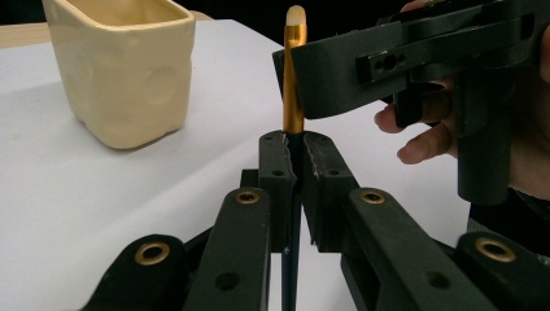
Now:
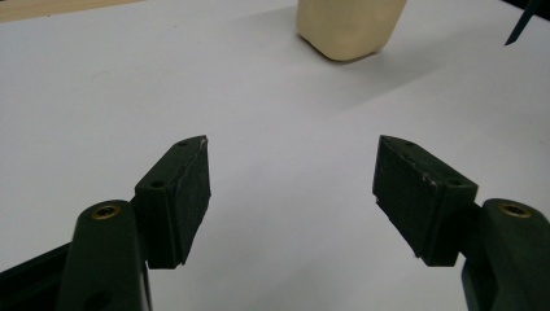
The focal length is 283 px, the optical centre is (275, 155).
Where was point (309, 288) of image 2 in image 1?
out of view
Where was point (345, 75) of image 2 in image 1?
[132, 166]
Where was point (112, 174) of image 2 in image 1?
out of view
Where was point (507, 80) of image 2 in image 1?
hidden
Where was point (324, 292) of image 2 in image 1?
out of view
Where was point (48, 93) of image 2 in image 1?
out of view
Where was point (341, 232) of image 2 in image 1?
out of view
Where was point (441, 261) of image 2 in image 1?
on the gripper
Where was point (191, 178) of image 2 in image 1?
on the gripper
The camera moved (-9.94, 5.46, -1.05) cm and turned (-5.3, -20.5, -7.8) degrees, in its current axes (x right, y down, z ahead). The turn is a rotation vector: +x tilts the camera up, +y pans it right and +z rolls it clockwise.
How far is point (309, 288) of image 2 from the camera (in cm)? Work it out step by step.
Match in image 1: out of view, so can't triangulate
Depth by eye ≈ 15.3 cm
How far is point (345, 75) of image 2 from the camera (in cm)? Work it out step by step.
Match in image 1: (132, 166)
Lens distortion: small
With the camera's turn undone = (132, 166) rotated by (5.3, 20.5, 7.8) degrees = (245, 129)
Parallax in x = 245 - 345 = -100 px
Pixels from centre = 245 - 275 = -30 px
Depth = (focal length · move right - pixels from centre · move ahead) / parallax = (283 · (-9.94) - (-30) · (-1.05)) / (-100) = (-2813.02 - 31.5) / (-100) = -2844.52 / (-100) = 28.4 cm
